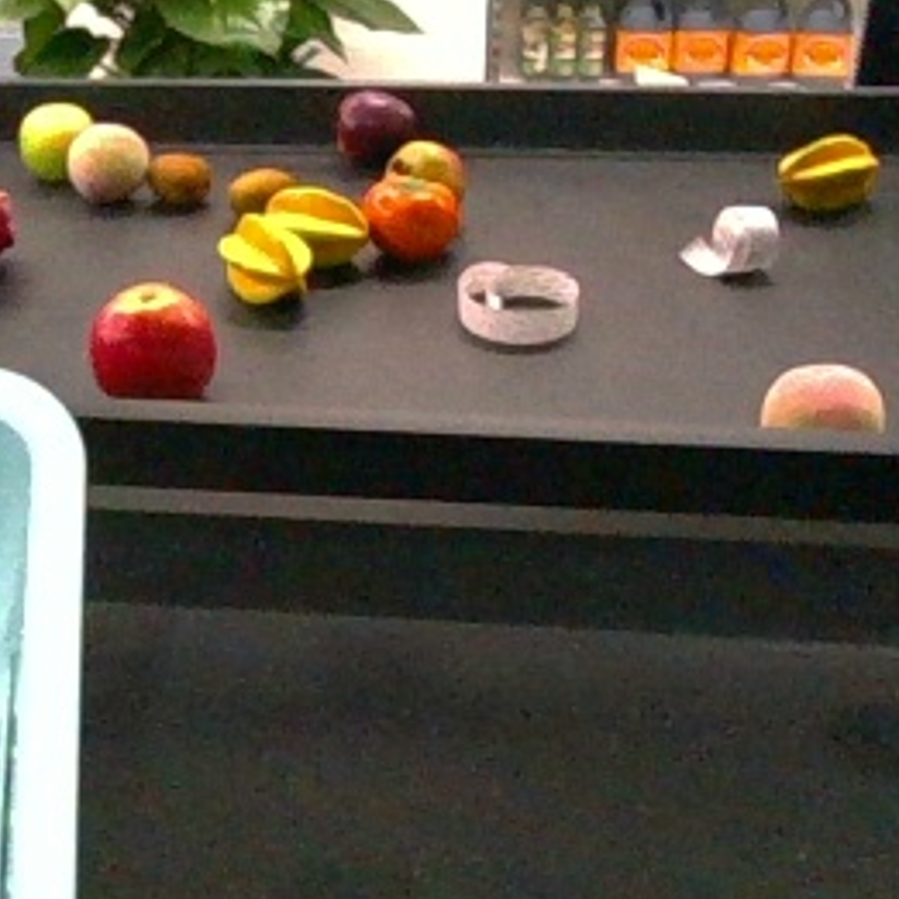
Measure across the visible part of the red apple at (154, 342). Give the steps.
Actual size ≈ 9.2 cm
Edges: (87, 342), (215, 342)
Size in the image = 215 - 87 = 128 px
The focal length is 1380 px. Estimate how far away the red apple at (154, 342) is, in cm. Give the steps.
Distance from the camera = focal length × actual size / size in the image = 1380 × 9.2 / 128 = 99.2 cm
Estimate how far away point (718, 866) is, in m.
0.636
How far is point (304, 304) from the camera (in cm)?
114.8
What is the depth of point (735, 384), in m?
1.026
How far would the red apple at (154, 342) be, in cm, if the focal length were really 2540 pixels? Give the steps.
Distance from the camera = focal length × actual size / size in the image = 2540 × 9.2 / 128 = 182.6 cm
